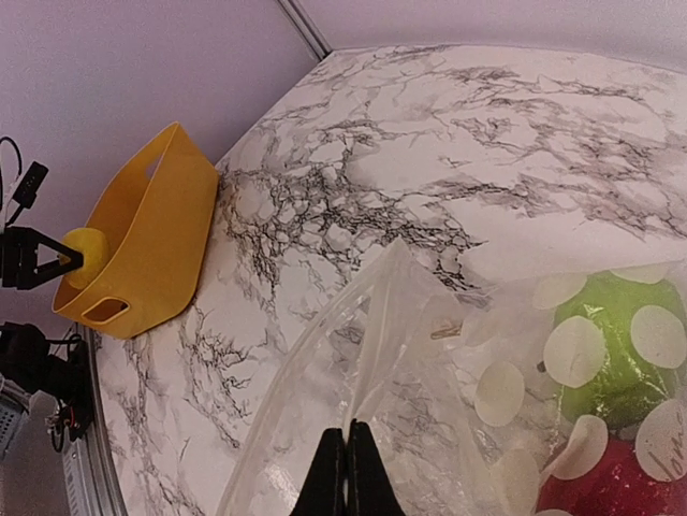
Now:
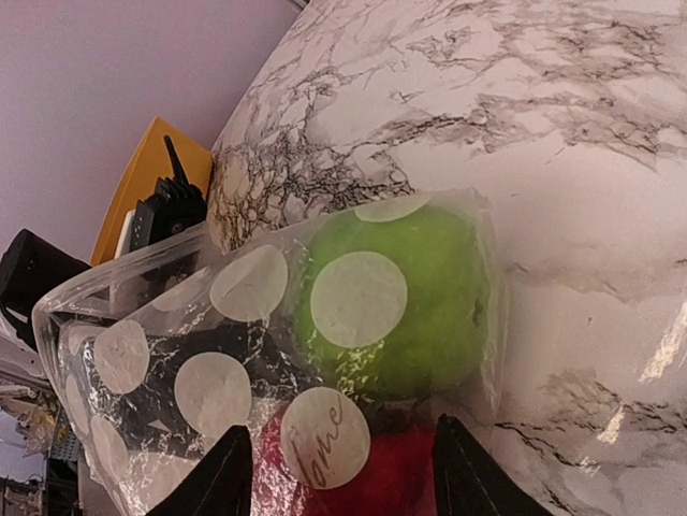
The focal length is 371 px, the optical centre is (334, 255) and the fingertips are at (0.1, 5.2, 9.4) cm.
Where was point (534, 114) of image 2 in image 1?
[563, 195]
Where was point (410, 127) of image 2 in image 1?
[461, 188]
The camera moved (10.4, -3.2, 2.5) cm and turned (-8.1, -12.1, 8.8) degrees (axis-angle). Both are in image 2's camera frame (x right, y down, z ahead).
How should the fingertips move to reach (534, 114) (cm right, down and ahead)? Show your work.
Match in image 1: (563, 195)
Lens distortion: too large to triangulate
Depth ≈ 16.5 cm
Right of the camera ≈ 10.4 cm
Down from the camera ≈ -7.3 cm
Offset = (right, down, depth) − fingertips = (10.4, -7.3, 16.5) − (0.1, 5.2, 9.4) = (10.3, -12.5, 7.1) cm
Would closing now pinch that exact spot? no
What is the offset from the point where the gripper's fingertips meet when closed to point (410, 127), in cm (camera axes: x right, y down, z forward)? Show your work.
Match in image 1: (461, 188)
Lens distortion: small
With the camera's turn undone = (461, 188) rotated by (8.1, 12.1, -8.8) degrees = (546, 94)
Shift in x = 546 − 410 = 136 px
Pixels from centre = 546 − 334 = 212 px
Depth = (focal length × move right − pixels from centre × move ahead) / shift = (371 × 10.4 − 212 × 2.5) / 136 = (3858.4 − 530) / 136 = 3328.4 / 136 = 24.5 cm
Right of the camera ≈ 5.3 cm
Down from the camera ≈ -8.9 cm
Offset = (right, down, depth) − fingertips = (5.3, -8.9, 24.5) − (0.1, 5.2, 9.4) = (5.2, -14.1, 15.1) cm
Would closing now pinch that exact spot? no
